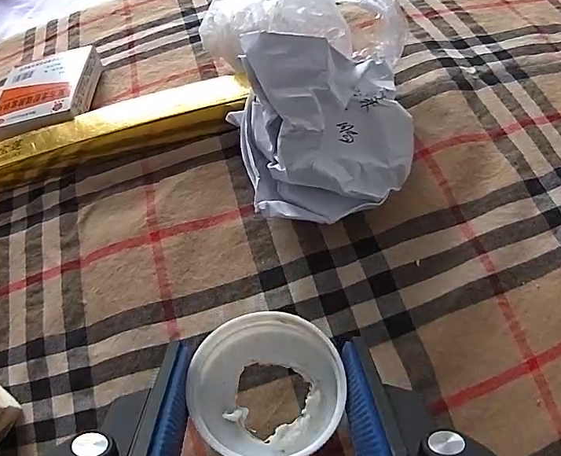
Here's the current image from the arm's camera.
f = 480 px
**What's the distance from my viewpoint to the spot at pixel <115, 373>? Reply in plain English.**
The estimated depth of the spot at pixel <115, 373> from the camera is 14.2 cm.

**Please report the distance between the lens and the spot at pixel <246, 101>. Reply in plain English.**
The camera is separated from the spot at pixel <246, 101> by 18.4 cm.

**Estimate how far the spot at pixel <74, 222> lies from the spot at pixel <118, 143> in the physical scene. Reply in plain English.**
Going straight from the spot at pixel <118, 143> to the spot at pixel <74, 222> covers 3.8 cm.

